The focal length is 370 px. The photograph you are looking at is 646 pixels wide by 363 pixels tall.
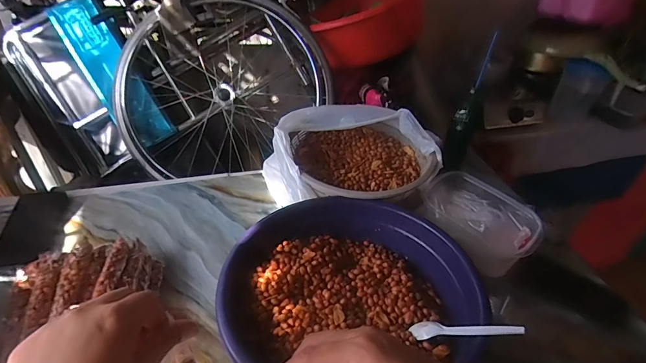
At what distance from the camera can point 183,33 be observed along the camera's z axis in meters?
0.940

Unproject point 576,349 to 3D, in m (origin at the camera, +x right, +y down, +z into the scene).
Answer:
(0.357, 0.236, 0.516)

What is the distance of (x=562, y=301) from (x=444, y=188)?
27.9cm

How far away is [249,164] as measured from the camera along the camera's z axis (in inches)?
39.67

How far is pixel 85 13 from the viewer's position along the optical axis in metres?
0.939

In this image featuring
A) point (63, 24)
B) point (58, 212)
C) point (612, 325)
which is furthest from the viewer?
point (63, 24)

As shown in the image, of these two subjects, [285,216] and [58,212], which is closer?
[285,216]

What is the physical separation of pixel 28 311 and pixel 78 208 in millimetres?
251

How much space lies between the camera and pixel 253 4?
0.973 metres

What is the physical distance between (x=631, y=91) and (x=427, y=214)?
1144 millimetres

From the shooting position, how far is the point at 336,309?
19.76 inches

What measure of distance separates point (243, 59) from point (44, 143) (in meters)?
0.588

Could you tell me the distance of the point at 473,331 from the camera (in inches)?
17.12

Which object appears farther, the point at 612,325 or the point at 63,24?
the point at 63,24

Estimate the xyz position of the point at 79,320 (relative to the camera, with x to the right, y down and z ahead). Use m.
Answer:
(-0.149, 0.085, 0.229)

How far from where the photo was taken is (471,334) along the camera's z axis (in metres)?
0.434

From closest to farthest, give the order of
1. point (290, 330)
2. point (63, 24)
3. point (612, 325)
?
point (290, 330) < point (612, 325) < point (63, 24)

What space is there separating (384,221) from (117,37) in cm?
89.7

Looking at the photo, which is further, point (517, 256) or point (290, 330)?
point (517, 256)

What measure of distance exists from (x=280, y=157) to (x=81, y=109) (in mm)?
670

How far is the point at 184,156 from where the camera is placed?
38.71 inches

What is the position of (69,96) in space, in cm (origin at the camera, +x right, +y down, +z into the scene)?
(-66.1, -22.1, 98.9)

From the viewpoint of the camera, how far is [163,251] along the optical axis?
64.8 centimetres
